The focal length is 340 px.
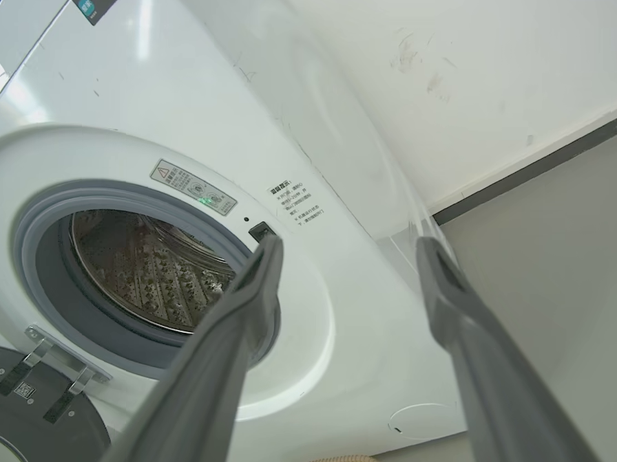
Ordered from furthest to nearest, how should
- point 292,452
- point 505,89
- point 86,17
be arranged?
point 505,89, point 292,452, point 86,17

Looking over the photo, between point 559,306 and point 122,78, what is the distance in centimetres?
71.3

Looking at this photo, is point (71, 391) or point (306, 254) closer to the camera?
point (306, 254)

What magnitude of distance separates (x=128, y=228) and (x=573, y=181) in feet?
3.32

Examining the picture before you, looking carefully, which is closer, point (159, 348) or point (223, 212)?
point (223, 212)

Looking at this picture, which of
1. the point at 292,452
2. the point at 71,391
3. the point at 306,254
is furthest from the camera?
the point at 292,452

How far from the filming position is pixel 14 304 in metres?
0.49

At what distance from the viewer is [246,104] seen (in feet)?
0.90

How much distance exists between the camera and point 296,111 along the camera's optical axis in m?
0.33

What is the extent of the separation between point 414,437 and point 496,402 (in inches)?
22.54

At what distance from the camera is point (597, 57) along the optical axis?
672 mm

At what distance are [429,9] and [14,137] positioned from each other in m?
0.75

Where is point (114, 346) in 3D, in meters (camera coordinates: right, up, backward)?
(-0.292, -0.174, -0.539)

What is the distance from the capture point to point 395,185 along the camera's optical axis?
0.60m

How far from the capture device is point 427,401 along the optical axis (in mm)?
468

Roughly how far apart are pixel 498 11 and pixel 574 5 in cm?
16.0

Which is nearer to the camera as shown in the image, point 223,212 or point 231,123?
point 231,123

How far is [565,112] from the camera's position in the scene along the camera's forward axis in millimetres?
744

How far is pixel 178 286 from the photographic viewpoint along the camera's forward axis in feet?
2.66

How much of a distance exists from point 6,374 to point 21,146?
33.4 centimetres

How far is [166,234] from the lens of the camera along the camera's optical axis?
0.86m

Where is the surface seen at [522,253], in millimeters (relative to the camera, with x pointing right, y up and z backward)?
(471, -49, -703)

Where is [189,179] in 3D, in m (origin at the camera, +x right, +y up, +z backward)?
(-0.116, 0.050, -0.343)
